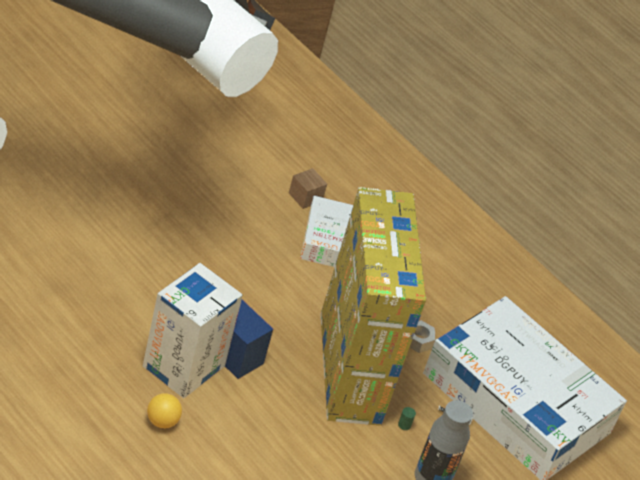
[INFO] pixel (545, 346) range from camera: 2.10 m
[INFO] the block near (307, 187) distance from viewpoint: 2.25 m
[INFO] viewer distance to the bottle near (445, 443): 1.94 m
